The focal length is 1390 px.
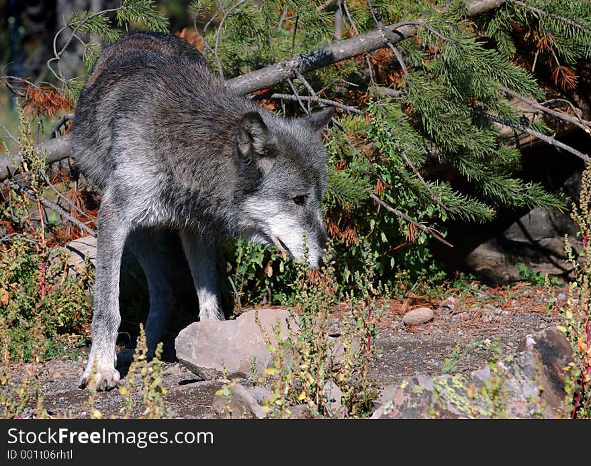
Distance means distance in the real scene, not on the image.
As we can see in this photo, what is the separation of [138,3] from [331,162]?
2708 mm

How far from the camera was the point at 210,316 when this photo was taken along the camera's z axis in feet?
42.1

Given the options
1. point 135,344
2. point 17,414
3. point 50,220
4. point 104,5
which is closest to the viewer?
point 17,414

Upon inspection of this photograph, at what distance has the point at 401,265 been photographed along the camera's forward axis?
14.8 m

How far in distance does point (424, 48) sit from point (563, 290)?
2921mm

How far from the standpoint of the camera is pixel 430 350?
11.3 meters

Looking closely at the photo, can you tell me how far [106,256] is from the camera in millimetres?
10930

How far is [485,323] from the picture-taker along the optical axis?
12656 millimetres

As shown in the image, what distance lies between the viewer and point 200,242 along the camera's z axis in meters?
12.9

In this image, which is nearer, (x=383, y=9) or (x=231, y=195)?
(x=231, y=195)

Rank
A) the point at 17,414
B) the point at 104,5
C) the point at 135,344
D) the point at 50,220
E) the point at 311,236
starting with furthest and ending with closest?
the point at 104,5, the point at 50,220, the point at 135,344, the point at 311,236, the point at 17,414

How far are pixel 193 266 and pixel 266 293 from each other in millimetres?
1970

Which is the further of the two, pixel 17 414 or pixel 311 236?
pixel 311 236

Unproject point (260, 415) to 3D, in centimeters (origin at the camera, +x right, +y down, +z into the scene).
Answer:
(-19, 97, 739)

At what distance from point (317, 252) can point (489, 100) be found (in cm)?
241

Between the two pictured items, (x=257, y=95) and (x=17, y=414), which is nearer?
(x=17, y=414)

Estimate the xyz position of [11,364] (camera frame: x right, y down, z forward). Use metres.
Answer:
(-2.36, 1.10, 11.53)

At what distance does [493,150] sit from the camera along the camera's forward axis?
12.7 metres

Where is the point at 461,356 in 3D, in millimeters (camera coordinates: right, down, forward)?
(1257, 932, 10500)

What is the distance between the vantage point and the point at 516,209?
53.6 feet

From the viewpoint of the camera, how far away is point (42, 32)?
129ft

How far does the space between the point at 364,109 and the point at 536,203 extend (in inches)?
87.6
